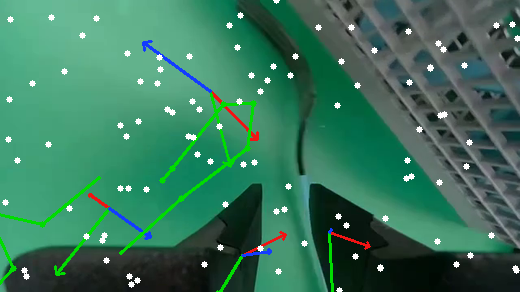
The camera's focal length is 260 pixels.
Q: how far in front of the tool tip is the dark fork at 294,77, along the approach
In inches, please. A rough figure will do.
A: 2
